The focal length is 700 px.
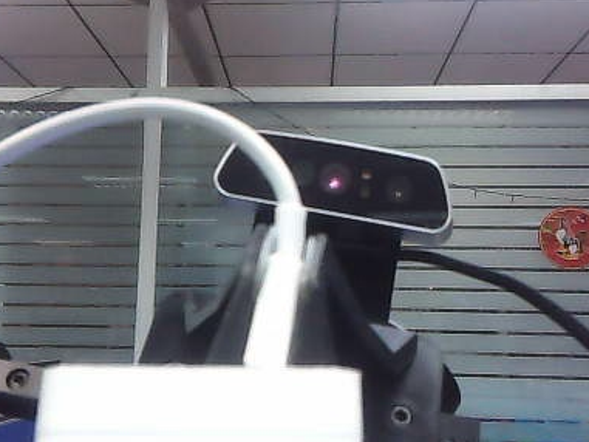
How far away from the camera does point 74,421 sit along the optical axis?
0.084 metres

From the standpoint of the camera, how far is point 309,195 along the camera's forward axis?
0.706ft

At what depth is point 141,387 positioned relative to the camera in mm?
86

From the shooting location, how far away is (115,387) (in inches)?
3.37

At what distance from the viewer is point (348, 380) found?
89mm
